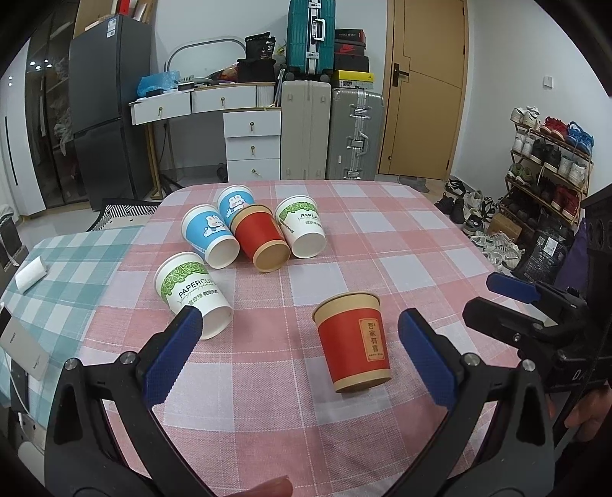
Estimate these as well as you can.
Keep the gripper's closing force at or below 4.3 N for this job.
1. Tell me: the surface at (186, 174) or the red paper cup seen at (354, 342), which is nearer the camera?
The red paper cup seen at (354, 342) is closest.
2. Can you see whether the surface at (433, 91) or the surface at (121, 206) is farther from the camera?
The surface at (433, 91) is further.
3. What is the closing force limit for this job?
4.3 N
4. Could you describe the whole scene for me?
Several paper cups stand upside down on a table with a checked cloth, with dark gripper fingers in the foreground. Behind the table are suitcases, a white desk with drawers, a dark fridge and a wooden door. A rack full of shoes stands on the right.
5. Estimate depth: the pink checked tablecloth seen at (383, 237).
Estimated at 422 millimeters.
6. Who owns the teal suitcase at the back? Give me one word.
Unknown
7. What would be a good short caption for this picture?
Paper cups on a checked tablecloth
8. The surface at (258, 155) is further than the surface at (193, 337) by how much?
Just about 1455 millimeters.
